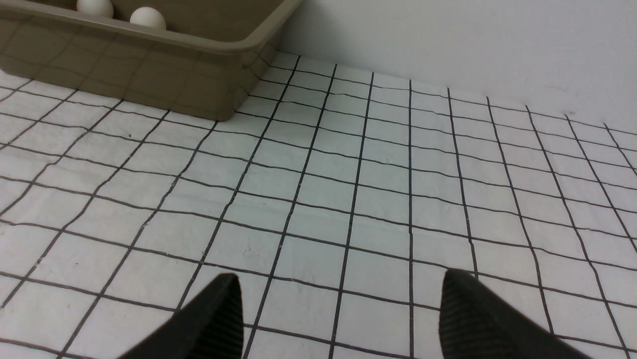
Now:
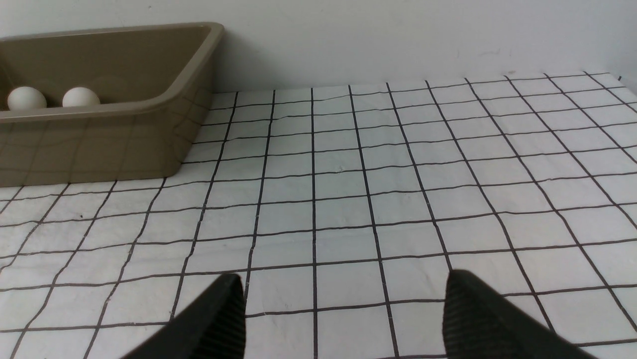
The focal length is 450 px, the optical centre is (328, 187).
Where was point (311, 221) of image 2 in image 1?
[351, 204]
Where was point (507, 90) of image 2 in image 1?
[564, 130]
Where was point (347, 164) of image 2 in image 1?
[395, 158]
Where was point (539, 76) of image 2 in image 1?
[598, 124]
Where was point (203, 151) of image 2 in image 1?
[257, 105]
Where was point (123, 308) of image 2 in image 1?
[158, 236]
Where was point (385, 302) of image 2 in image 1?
[409, 302]
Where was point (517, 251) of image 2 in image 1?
[545, 290]
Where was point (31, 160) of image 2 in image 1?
[94, 67]
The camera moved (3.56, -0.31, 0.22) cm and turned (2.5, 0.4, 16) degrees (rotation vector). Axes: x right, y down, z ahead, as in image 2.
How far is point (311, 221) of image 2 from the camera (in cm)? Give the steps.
In image 1: (351, 204)
Lens distortion: small
Corrected for the turn = (351, 204) rotated by (-2.5, -0.4, -16) degrees = (354, 217)
Shift in x = 354 - 311 = 43 px
Pixels from centre = 354 - 328 = 26 px
Depth = (focal length * move right - pixels from centre * move ahead) / shift = (450 * 3.56 - 26 * 0.22) / 43 = (1602 - 5.72) / 43 = 1596.28 / 43 = 37.1 cm
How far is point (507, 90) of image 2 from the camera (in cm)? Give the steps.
In image 1: (564, 130)
Lens distortion: small
Corrected for the turn = (564, 130) rotated by (-2.5, -0.4, -16) degrees = (536, 88)
Shift in x = 536 - 507 = 29 px
Pixels from centre = 536 - 328 = 208 px
Depth = (focal length * move right - pixels from centre * move ahead) / shift = (450 * 3.56 - 208 * 0.22) / 29 = (1602 - 45.76) / 29 = 1556.24 / 29 = 53.7 cm
